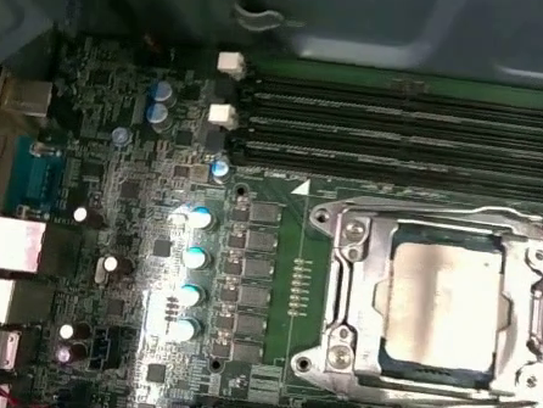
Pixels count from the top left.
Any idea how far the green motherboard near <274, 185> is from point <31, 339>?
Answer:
0.106 meters
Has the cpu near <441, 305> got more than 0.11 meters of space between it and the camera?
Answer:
Yes
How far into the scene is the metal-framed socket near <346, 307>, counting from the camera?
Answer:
0.175 meters
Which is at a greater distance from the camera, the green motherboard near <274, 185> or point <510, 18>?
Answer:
The green motherboard near <274, 185>
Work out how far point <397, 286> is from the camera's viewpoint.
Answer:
0.174 meters
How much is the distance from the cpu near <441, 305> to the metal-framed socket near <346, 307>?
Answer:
0.035 meters
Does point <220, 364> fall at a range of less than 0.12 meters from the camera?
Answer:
No
